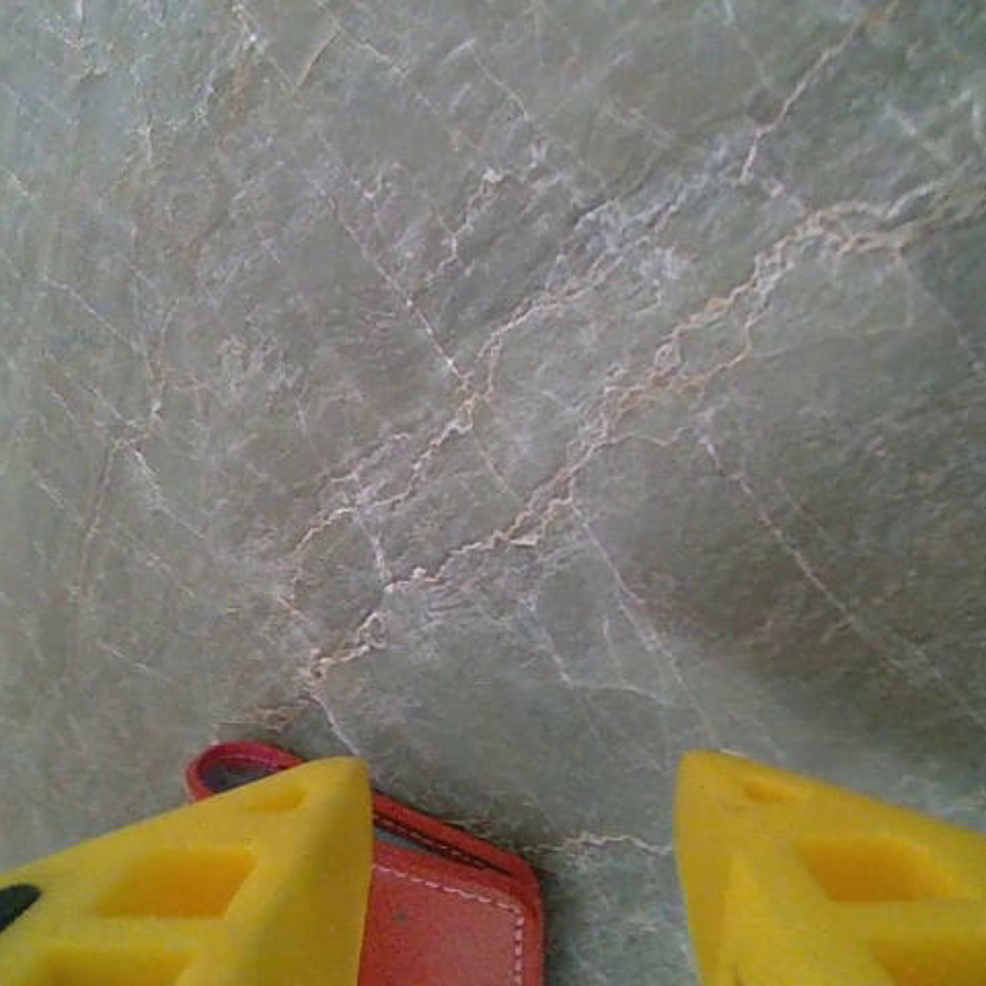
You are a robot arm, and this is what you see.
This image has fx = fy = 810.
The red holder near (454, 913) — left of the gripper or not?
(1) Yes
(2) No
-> 1
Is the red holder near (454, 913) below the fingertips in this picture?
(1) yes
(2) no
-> 1
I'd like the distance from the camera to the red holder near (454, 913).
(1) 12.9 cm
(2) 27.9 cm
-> 1
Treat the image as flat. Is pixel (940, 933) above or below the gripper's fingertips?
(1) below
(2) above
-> 1
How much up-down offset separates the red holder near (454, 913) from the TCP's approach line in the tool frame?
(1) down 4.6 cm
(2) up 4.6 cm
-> 1
